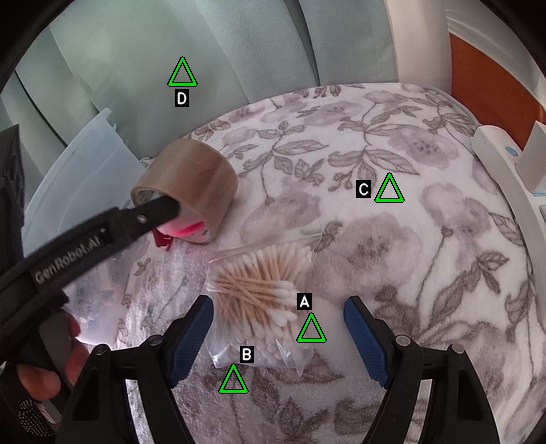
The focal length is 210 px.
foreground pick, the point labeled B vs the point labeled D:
The point labeled B.
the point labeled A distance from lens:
11.9 cm.
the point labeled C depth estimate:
14.2 cm.
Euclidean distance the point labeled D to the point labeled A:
36.3 cm.
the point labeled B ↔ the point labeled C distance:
17.9 cm.
